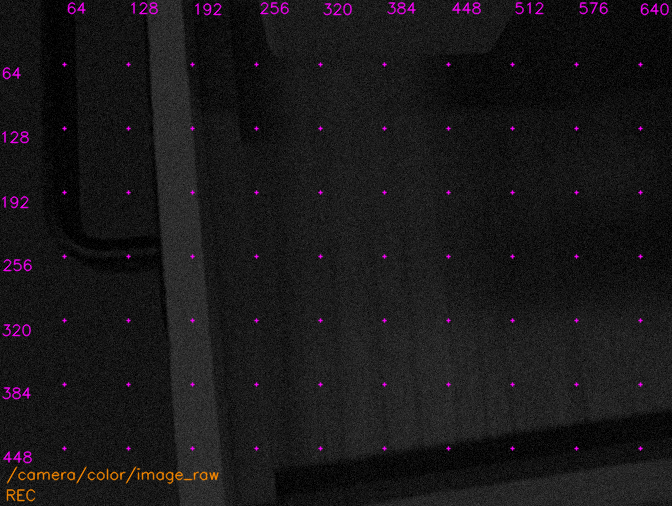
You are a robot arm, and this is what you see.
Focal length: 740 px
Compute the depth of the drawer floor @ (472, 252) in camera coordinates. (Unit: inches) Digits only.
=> 7.9
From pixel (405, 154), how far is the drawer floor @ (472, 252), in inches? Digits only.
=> 1.3
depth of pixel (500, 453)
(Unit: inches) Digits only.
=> 7.4
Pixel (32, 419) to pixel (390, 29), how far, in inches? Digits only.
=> 10.1
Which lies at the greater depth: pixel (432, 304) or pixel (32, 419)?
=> pixel (32, 419)
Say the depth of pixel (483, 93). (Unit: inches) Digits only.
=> 8.3
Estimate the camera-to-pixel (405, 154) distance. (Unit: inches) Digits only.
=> 8.0
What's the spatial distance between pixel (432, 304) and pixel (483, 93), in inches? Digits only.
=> 2.5
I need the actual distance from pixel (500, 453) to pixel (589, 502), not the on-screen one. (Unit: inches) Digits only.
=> 1.1
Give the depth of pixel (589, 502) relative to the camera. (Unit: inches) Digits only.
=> 6.5
